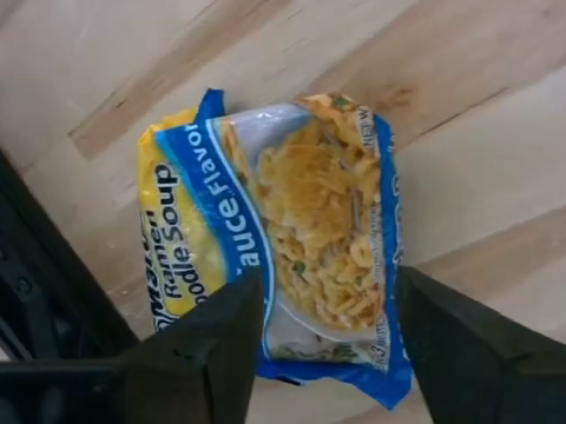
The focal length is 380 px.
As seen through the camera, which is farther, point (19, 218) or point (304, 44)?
point (19, 218)

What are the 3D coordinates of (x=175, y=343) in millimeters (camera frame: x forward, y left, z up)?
(63, 18, -22)

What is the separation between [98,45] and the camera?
0.546ft

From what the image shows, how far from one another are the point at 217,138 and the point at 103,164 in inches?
3.57

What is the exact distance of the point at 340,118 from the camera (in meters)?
0.115

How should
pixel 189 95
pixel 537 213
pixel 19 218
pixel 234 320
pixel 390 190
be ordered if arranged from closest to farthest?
pixel 234 320, pixel 390 190, pixel 537 213, pixel 189 95, pixel 19 218

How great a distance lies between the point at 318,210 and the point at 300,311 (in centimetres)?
3.6

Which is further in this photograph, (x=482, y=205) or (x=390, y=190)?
(x=482, y=205)

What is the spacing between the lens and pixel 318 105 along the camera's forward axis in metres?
0.117

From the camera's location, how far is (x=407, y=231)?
157 mm

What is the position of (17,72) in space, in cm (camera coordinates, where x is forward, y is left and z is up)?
(18.2, 12.4, 6.5)

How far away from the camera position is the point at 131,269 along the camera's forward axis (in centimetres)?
20.6

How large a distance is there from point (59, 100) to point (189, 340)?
16.4cm

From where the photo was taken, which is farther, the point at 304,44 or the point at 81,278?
the point at 81,278

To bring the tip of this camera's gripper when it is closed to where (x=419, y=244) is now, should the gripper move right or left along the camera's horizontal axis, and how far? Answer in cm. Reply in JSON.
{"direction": "right", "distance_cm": 4.3}

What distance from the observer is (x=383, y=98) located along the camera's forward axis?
142 millimetres

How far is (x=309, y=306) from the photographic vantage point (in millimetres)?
129

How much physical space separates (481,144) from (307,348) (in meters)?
0.097

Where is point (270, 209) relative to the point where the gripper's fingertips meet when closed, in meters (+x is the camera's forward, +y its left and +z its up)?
(0.016, 0.018, 0.021)

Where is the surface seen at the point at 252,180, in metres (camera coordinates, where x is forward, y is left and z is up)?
(0.124, 0.010, 0.010)

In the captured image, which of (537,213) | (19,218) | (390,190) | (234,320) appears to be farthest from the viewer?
(19,218)

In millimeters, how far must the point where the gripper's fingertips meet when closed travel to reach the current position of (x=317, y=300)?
21

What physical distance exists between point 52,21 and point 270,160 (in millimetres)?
125

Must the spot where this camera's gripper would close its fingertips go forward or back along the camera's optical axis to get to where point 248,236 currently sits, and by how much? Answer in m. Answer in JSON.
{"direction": "forward", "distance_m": 0.020}

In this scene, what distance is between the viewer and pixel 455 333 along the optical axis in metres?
0.071

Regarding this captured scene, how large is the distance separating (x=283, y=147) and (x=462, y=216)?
8.0cm

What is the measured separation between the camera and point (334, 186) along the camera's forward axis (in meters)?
0.119
